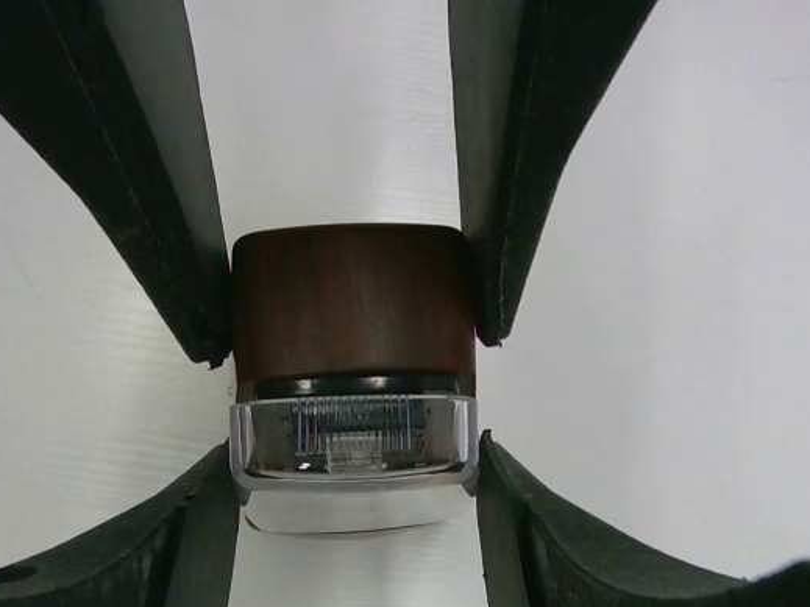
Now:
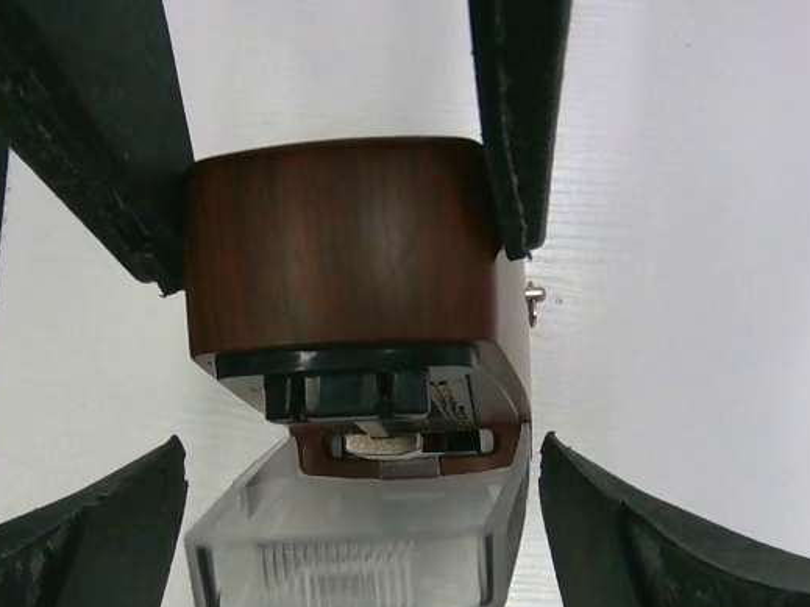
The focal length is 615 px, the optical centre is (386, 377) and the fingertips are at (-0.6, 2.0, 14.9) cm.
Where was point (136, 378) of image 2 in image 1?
[58, 409]
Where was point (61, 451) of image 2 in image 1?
out of view
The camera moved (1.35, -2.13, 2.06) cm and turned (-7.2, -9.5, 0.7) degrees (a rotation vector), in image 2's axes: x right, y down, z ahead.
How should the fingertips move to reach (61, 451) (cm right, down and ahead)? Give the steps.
Same point in image 1: out of view, so can't triangulate
Depth by eye ≈ 28.3 cm
Right of the camera = (x - centre x) · depth / focal length = (61 - 386) · 28.3 / 615 = -15.0 cm
Down from the camera = (y - centre y) · depth / focal length = (451 - 377) · 28.3 / 615 = 3.4 cm
Offset = (right, down, depth) - fingertips = (-15.0, 3.4, 28.3) - (-0.6, 2.0, 14.9) = (-14.4, 1.4, 13.4) cm
Would closing now pinch that exact spot? no
